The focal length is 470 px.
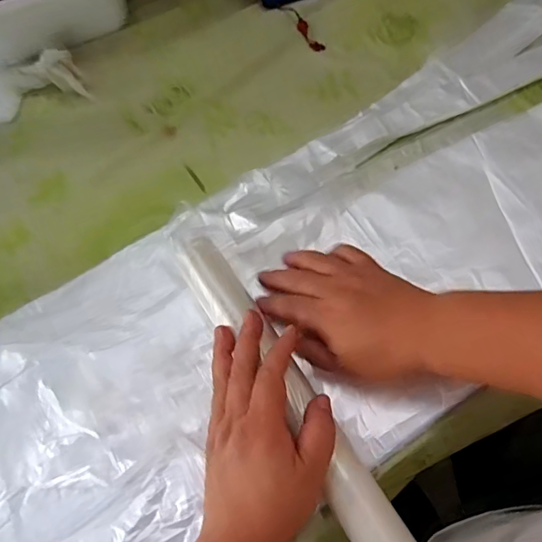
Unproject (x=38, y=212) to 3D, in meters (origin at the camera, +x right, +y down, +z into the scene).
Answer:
(-0.232, -0.056, 0.548)

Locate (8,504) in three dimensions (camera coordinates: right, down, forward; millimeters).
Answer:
(-206, 191, 412)

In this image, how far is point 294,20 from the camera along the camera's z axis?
629mm

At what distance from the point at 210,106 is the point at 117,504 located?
431 mm

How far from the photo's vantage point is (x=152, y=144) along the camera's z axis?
57.6 centimetres

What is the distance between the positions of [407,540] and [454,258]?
0.804 feet

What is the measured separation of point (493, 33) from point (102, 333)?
548 mm

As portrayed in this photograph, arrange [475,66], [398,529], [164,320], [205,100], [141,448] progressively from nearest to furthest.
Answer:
[398,529], [141,448], [164,320], [475,66], [205,100]

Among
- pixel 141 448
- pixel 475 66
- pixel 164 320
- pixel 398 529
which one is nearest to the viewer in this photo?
pixel 398 529

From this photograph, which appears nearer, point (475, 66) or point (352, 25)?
point (475, 66)

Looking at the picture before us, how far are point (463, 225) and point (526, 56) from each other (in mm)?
253

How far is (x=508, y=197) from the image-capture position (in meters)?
0.437

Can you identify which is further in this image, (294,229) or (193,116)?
(193,116)

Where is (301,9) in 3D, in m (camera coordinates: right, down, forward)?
(0.046, -0.331, 0.634)

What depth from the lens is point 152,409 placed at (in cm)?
41.6

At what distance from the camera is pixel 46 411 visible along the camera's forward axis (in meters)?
0.436

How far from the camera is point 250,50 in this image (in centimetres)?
62.5

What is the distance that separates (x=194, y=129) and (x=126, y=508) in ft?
1.303

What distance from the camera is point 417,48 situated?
22.18 inches

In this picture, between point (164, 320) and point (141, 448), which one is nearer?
point (141, 448)

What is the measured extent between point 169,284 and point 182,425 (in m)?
0.133

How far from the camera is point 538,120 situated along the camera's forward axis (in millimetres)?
467

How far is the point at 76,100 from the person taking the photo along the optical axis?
0.621 m
